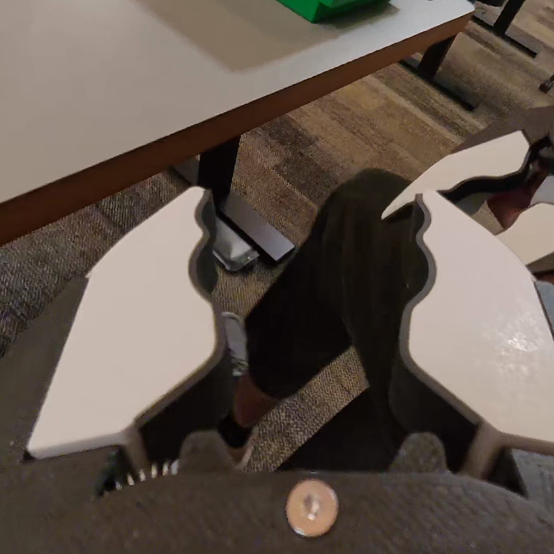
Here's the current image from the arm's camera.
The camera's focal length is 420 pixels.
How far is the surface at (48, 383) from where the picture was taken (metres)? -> Roughly 0.075 m.
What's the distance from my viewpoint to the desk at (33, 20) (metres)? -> Depth: 0.311 m.
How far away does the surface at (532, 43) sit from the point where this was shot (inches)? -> Depth: 93.0 in.
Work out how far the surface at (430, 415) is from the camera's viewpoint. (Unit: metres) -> I'd estimate 0.072 m.
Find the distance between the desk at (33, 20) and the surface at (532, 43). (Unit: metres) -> Roughly 3.030 m.
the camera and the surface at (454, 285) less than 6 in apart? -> yes
